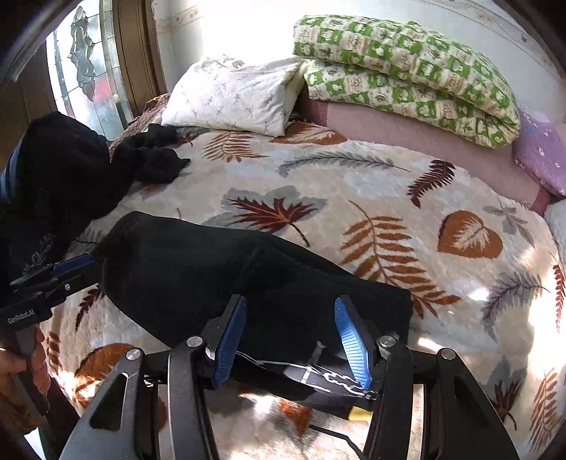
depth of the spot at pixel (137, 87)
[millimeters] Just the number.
699
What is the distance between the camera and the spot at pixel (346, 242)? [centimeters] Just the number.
26.6
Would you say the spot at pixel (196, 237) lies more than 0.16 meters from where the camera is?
Yes.
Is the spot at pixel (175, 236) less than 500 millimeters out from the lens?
Yes.
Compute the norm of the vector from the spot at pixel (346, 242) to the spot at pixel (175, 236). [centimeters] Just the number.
21.1
